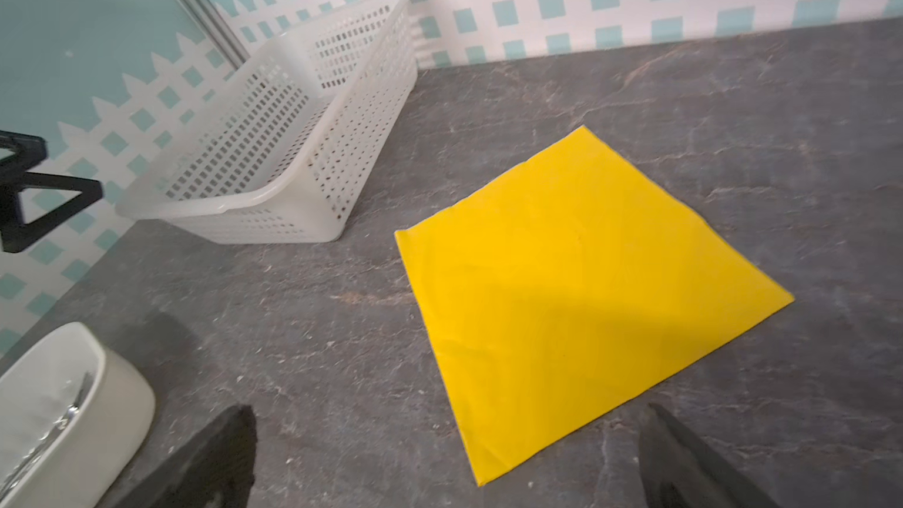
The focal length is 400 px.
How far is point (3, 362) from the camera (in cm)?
51.3
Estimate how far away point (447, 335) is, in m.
0.285
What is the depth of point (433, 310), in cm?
30.5
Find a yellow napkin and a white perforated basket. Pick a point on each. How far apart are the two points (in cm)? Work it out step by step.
Yellow napkin: at (578, 285), depth ~ 27.2 cm
White perforated basket: at (311, 143), depth ~ 33.7 cm
Difference across the image ~ 22.9 cm
Depth difference = 33.7 - 27.2 = 6.5 cm
Straight-line distance = sqrt(difference across the image**2 + depth difference**2) = sqrt(22.9**2 + 6.5**2) = 23.8 cm
